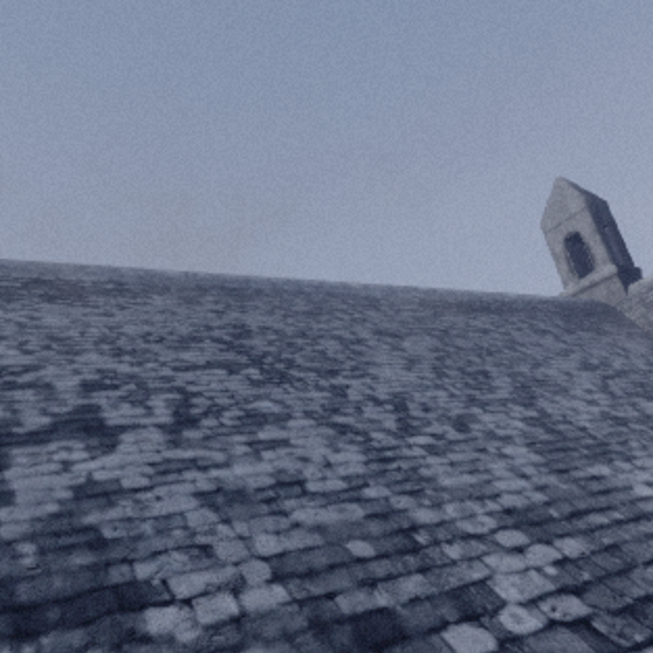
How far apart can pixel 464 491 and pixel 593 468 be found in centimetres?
208

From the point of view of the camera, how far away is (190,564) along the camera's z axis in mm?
4800

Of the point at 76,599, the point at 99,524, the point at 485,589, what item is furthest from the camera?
the point at 485,589

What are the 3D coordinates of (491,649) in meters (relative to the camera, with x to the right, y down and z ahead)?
(1.09, 2.08, 4.73)

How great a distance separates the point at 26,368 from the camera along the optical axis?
720cm

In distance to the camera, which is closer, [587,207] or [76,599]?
[76,599]

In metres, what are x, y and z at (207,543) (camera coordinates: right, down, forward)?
(-0.85, 1.51, 5.04)

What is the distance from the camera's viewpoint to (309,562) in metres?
5.12

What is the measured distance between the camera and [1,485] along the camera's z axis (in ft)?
17.0

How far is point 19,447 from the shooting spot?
571 cm

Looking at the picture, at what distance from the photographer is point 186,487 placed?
18.5 feet

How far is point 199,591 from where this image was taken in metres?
4.59

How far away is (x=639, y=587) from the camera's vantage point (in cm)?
581

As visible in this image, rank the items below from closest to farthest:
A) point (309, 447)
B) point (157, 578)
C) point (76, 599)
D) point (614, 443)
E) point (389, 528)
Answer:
1. point (76, 599)
2. point (157, 578)
3. point (389, 528)
4. point (309, 447)
5. point (614, 443)

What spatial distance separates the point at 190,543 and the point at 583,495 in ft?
13.7

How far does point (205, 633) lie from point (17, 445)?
2.48 metres

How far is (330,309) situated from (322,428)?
16.5 feet

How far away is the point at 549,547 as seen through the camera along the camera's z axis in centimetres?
605

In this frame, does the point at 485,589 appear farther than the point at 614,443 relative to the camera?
No

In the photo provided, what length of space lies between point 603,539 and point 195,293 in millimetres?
7269

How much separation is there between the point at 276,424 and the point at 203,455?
1079 millimetres

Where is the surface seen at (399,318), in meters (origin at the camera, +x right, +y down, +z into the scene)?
(1.35, -0.21, 12.37)

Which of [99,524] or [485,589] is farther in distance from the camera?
[485,589]
